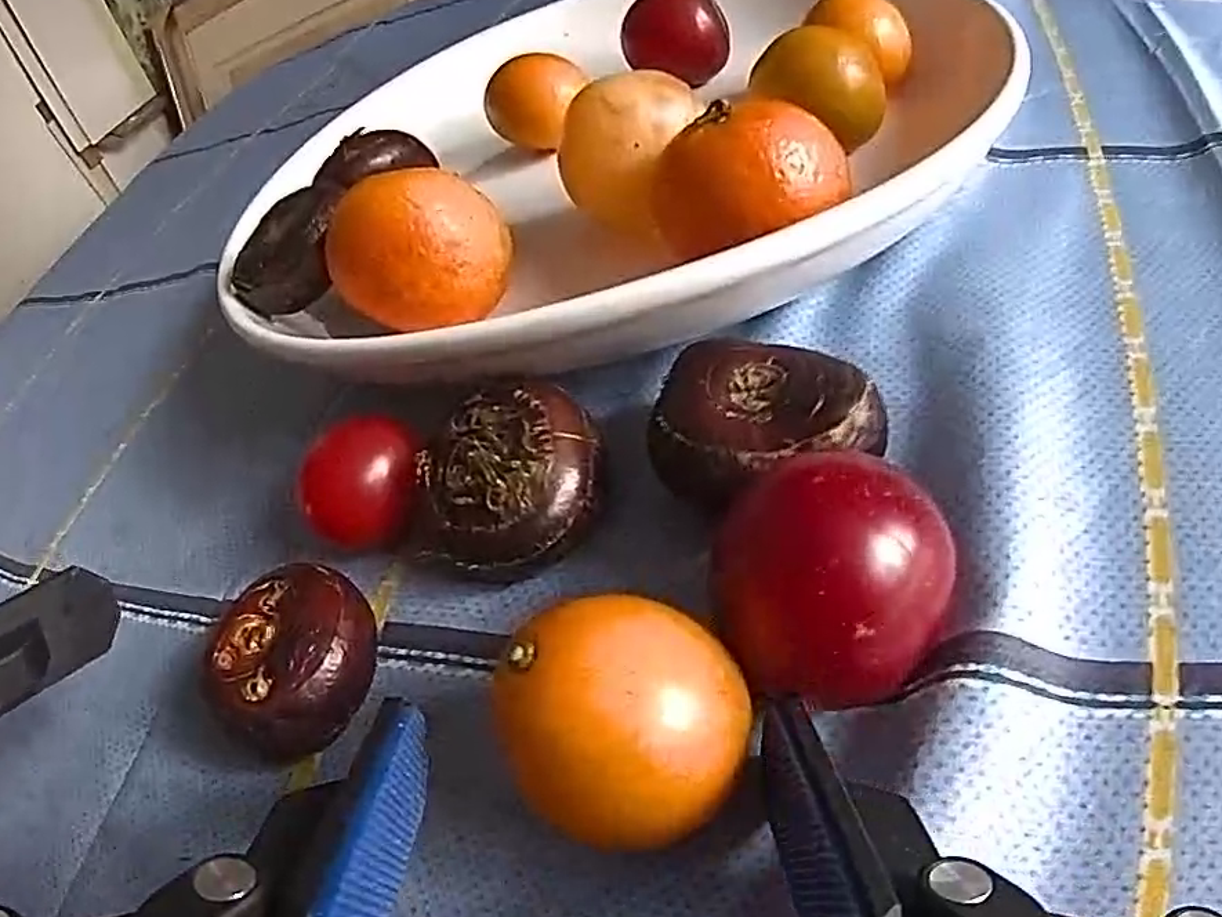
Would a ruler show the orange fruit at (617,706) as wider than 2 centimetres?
Yes.
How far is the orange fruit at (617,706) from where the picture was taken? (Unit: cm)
11
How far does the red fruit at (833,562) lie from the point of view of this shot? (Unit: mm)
113
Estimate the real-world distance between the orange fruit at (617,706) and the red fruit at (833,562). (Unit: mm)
35
